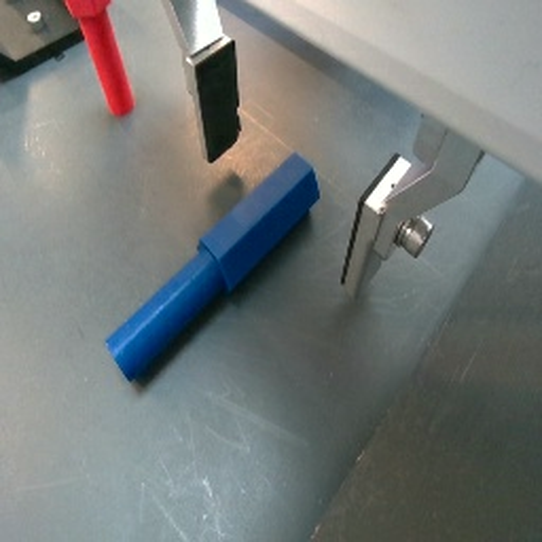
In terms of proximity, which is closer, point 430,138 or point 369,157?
point 430,138

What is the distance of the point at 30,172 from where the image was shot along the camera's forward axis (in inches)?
7.11

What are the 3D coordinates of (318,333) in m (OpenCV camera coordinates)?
(0.022, 0.019, 0.134)

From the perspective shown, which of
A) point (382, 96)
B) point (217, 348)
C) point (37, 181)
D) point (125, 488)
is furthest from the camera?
point (382, 96)

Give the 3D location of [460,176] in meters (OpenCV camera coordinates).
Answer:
(0.050, -0.018, 0.085)

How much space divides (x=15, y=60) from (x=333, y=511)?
274mm

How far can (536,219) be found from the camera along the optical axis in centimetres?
13.3

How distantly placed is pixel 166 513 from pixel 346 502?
0.191ft

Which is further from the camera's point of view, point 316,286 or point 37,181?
point 37,181

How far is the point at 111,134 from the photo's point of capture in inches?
7.61

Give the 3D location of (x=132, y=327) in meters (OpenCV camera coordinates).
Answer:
(-0.048, 0.015, 0.118)

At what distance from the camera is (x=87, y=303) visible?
143 millimetres

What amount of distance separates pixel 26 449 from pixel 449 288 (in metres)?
0.17

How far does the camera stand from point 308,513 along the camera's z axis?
10.7 cm

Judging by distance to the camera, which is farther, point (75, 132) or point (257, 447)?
point (75, 132)

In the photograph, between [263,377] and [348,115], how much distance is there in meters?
0.13

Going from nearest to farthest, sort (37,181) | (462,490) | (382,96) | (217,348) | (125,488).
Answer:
(462,490)
(125,488)
(217,348)
(37,181)
(382,96)

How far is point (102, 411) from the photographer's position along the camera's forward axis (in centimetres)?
12.3

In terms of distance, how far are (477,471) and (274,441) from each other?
6.1 centimetres

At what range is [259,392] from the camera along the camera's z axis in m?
0.12

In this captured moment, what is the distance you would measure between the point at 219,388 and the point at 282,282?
44mm

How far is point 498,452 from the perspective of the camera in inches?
3.18

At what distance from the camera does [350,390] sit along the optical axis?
124mm
